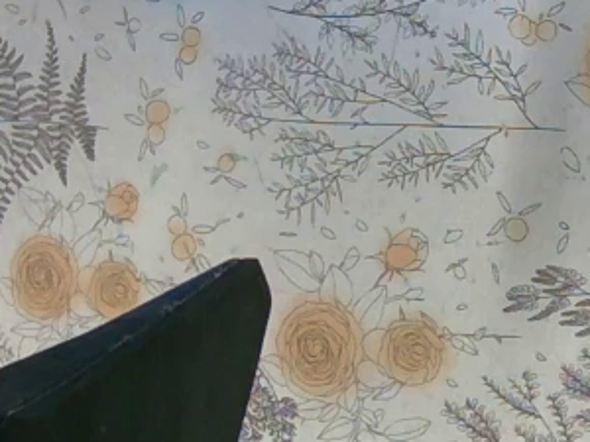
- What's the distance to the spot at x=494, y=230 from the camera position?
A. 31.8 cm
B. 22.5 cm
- A. 31.8 cm
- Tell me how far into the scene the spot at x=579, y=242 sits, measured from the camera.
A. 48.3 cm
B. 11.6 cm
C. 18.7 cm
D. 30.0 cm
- D. 30.0 cm
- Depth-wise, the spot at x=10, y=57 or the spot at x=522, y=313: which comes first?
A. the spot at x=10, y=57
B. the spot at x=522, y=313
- B. the spot at x=522, y=313
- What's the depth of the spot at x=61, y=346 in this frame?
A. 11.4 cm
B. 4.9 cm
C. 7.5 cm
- A. 11.4 cm
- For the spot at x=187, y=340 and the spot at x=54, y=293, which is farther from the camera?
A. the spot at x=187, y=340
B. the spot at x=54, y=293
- B. the spot at x=54, y=293
